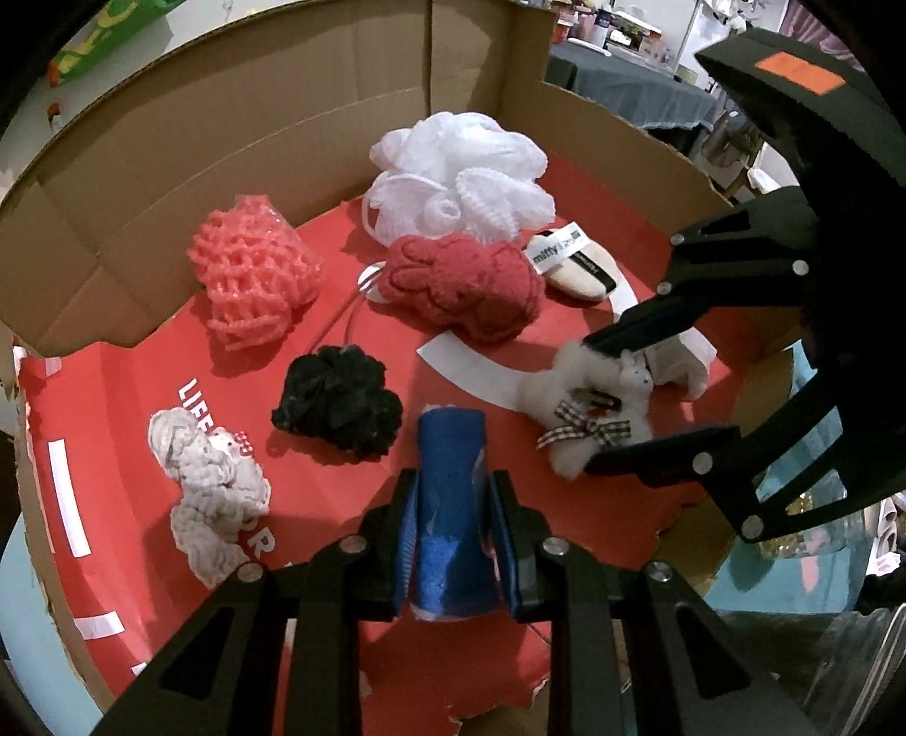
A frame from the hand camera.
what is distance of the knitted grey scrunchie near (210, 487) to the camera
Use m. 0.094 m.
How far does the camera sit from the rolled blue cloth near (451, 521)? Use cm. 10.5 cm.
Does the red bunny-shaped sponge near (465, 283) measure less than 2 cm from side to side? No.
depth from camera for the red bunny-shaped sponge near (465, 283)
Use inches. 5.3 in.
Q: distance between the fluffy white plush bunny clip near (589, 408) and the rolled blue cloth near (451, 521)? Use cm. 6.9 cm.
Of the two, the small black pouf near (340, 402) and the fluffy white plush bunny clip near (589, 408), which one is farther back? The fluffy white plush bunny clip.
